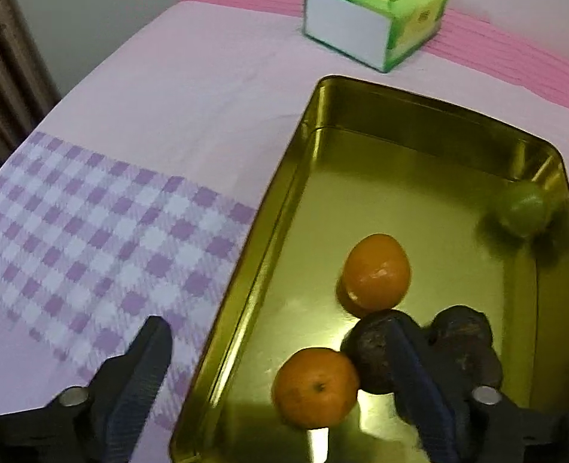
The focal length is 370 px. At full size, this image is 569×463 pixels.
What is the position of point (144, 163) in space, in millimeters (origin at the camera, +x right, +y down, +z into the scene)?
(-98, -48, 242)

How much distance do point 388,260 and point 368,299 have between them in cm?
2.1

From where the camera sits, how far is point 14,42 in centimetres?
67.0

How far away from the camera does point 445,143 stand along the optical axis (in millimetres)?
233

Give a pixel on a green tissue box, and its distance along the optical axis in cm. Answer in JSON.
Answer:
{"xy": [375, 13], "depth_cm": 25.9}

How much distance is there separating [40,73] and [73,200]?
0.908 meters

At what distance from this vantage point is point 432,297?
194 mm

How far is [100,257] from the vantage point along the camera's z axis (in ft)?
0.675

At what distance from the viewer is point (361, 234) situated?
214 mm

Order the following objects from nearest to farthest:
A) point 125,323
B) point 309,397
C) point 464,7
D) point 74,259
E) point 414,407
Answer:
point 414,407 → point 309,397 → point 125,323 → point 74,259 → point 464,7

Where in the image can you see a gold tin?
(282,202)

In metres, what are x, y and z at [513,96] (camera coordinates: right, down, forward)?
(0.225, -0.131, 0.294)

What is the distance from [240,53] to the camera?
313 mm

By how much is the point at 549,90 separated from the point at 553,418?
389 millimetres

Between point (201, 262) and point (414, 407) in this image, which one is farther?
point (201, 262)

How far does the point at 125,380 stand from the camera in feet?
0.254

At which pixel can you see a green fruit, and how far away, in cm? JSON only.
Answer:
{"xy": [525, 208], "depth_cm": 19.4}

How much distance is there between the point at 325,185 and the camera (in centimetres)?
23.1

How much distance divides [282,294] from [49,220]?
6.66 inches

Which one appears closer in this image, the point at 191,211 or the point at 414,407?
the point at 414,407
